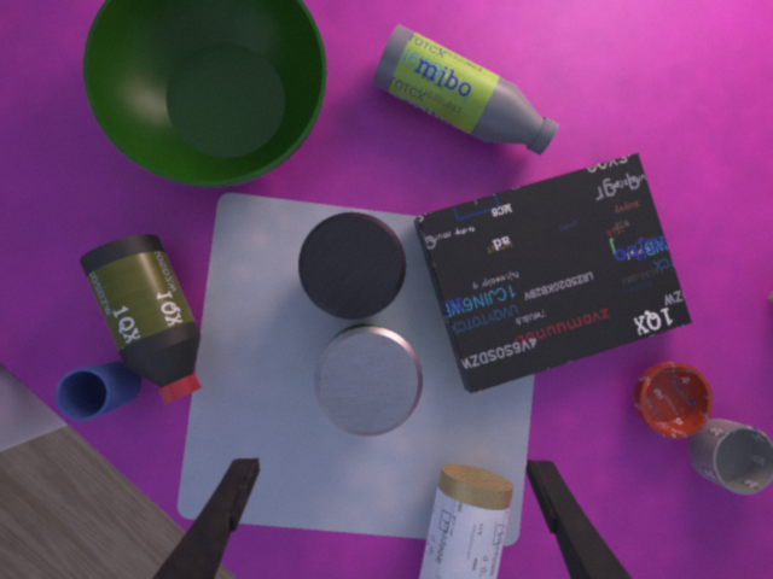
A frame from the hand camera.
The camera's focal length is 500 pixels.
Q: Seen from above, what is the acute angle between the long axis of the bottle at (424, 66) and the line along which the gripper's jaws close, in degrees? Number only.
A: 26
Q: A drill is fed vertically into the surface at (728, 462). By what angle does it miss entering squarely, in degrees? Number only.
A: 0
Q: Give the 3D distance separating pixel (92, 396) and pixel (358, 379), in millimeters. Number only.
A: 240
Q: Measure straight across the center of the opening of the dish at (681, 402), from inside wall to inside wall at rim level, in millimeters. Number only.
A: 59
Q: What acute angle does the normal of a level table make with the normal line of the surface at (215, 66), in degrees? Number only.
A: 0
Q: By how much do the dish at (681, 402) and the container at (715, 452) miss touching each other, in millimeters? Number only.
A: 12
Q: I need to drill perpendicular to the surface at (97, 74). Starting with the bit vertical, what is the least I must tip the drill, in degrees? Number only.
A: 77
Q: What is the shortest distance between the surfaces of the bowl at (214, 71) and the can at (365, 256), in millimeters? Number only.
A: 63
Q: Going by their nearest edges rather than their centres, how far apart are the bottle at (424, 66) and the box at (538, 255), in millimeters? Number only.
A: 22
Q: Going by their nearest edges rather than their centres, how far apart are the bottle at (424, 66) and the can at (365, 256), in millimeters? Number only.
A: 121
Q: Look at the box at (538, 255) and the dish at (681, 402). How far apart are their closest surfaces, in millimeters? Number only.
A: 28
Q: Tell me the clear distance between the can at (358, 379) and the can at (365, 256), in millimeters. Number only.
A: 6
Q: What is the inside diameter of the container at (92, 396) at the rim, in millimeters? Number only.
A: 34
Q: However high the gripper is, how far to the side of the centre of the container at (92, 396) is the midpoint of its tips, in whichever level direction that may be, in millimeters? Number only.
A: 211
